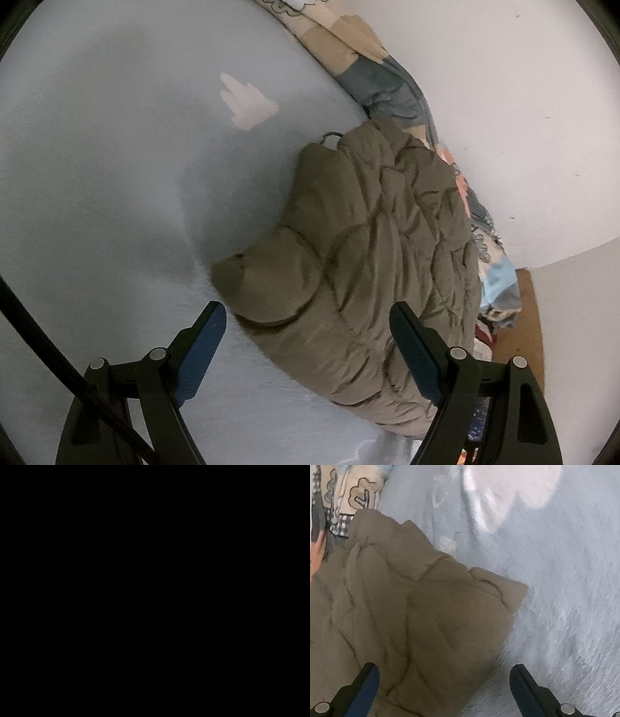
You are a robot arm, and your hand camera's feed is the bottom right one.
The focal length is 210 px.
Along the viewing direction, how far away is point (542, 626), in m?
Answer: It's 0.136 metres away.
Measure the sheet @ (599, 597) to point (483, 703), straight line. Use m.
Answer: Approximately 0.125 metres.
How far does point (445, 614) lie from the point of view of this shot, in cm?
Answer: Roughly 12.1 centimetres.
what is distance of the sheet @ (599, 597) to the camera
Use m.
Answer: Its depth is about 0.108 metres.
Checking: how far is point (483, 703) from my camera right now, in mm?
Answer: Roughly 158 millimetres.
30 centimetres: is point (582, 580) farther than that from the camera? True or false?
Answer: false
